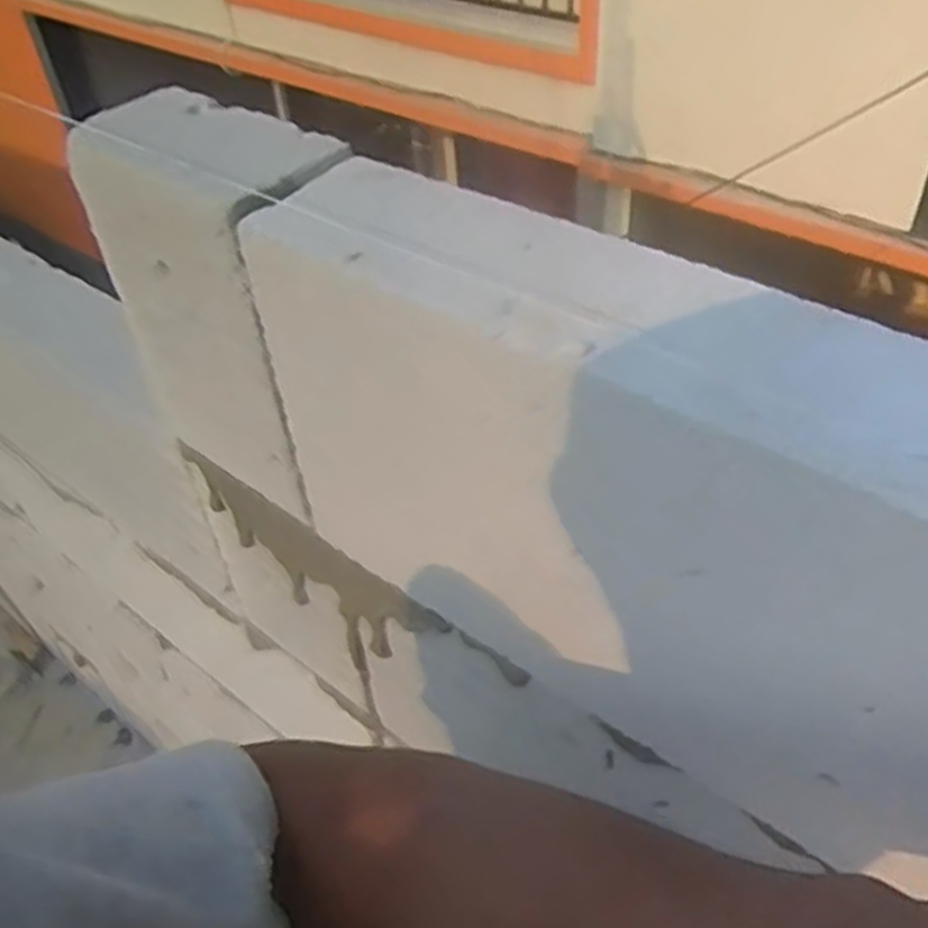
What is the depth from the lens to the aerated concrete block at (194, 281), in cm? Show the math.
Edges: (88, 119), (305, 519)
True size across the view ≈ 24.9 cm
Apparent size = √((305 - 88)² + (519 - 119)²) = 455 px
Focal length ≈ 900 px
Distance from the camera = focal length × true size / apparent size = 900 × 24.9 / 455 = 49.3 cm
